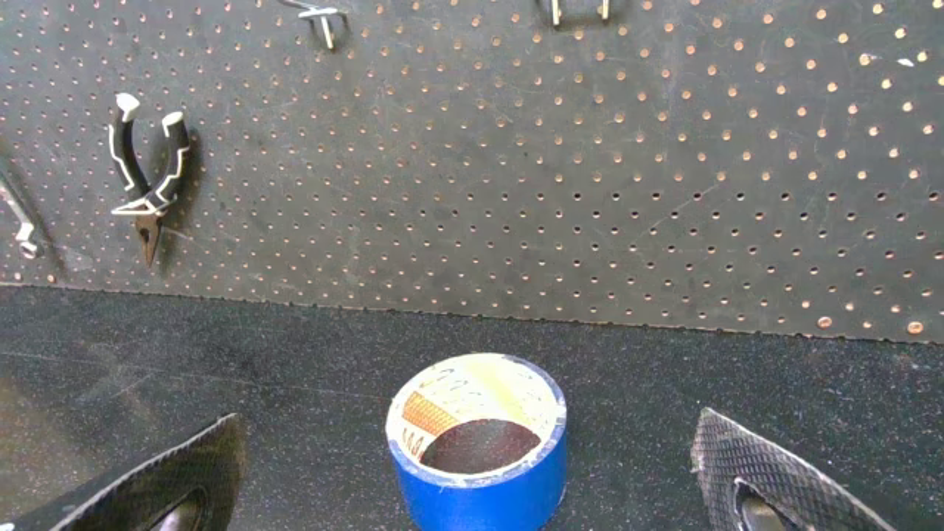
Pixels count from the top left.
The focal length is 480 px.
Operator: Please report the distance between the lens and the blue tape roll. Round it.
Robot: Estimated at 22 cm.
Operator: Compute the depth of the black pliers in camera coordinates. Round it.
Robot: About 44 cm.
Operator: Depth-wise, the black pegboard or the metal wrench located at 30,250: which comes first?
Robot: That's the black pegboard.
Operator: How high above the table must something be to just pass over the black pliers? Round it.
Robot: Its top is 18 cm up.
